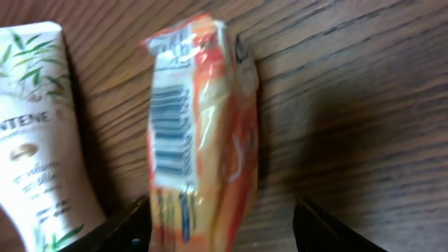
lateral delta fingertips to the orange packet at (199, 133)
left 6 millimetres
In the image, to point at the orange packet at (199, 133), up or down for the end effector?
up
